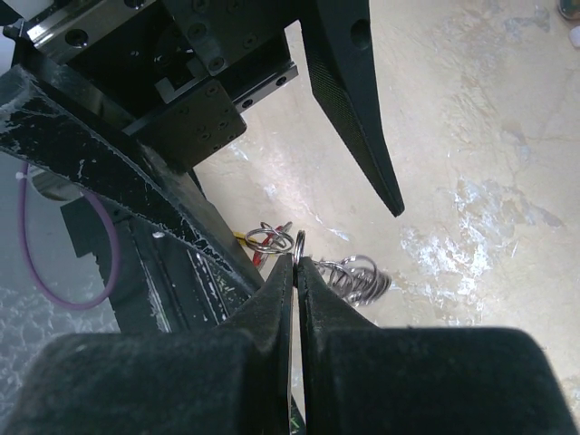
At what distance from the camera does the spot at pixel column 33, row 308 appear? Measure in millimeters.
393 mm

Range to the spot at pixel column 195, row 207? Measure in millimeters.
145 mm

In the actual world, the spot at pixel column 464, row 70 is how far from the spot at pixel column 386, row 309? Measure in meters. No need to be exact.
0.30 m

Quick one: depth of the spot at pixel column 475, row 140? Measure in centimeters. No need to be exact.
40 cm

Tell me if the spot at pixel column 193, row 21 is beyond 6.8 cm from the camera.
yes

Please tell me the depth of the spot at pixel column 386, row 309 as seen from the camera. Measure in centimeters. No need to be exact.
37 cm

